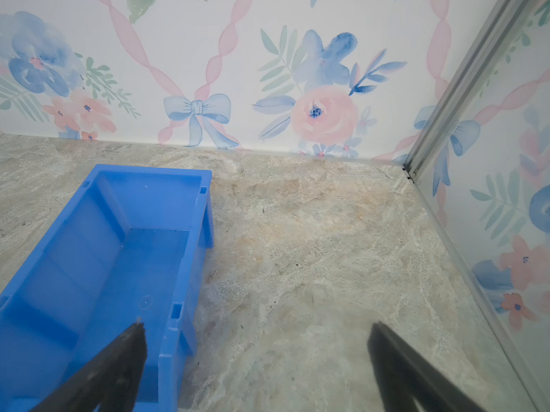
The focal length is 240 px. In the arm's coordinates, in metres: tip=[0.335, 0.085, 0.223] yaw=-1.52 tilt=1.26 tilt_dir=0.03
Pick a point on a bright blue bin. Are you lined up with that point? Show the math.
Bright blue bin: pixel (111, 269)
Going straight down, the gripper lands at: (246, 408)
Error right in the picture: about -0.193 m
Error up in the picture: about 0.143 m
Picture right, in the arm's axes = (cos(yaw), sin(yaw)) = (cos(-1.52), sin(-1.52)) = (0.051, -0.999)
Picture up, in the arm's axes = (-sin(yaw), cos(yaw)) = (0.999, 0.051)
Move = error right * picture right + error up * picture up = -0.193 * (0.051, -0.999) + 0.143 * (0.999, 0.051) = (0.133, 0.200) m
Target = tip + move = (0.335, 0.085) + (0.133, 0.200) = (0.468, 0.285) m
Distance to move = sqrt(0.133^2 + 0.200^2) = 0.240 m
Lined up (within 0.02 m)? 0.240 >= 0.02, so no
